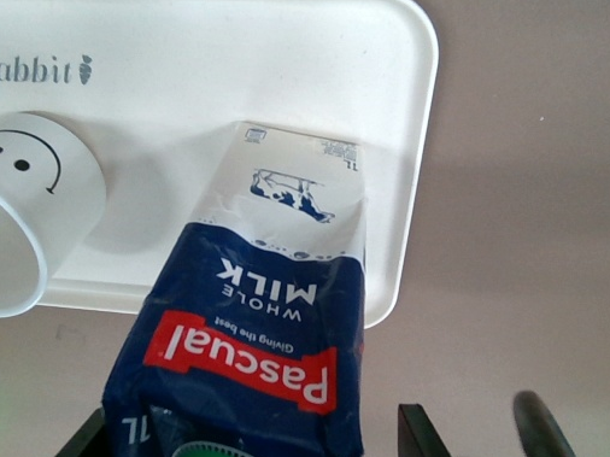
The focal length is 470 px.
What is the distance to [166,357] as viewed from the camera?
12.7 cm

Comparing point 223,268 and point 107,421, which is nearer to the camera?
point 107,421

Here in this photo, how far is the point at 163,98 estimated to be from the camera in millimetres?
267

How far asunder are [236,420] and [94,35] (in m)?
0.226

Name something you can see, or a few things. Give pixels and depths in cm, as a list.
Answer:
- tray (203, 60): 25.5 cm
- milk (253, 350): 13.6 cm

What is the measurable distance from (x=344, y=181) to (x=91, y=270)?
0.719 ft

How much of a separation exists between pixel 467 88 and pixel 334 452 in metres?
0.205

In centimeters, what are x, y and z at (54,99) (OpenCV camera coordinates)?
(-14.8, -7.7, 27.3)

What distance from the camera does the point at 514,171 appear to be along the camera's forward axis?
0.275 meters

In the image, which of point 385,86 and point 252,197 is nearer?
point 252,197

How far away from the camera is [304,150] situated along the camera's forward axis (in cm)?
24.7

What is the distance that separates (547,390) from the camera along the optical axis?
36.6cm

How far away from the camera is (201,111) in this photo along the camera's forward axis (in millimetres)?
269

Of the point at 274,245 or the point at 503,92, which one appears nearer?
the point at 274,245

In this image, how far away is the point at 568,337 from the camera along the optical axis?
0.336m

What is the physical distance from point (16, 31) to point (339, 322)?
244 mm

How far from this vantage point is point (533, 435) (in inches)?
4.15

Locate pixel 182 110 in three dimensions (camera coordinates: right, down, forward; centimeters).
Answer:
(-7.1, -6.8, 27.0)
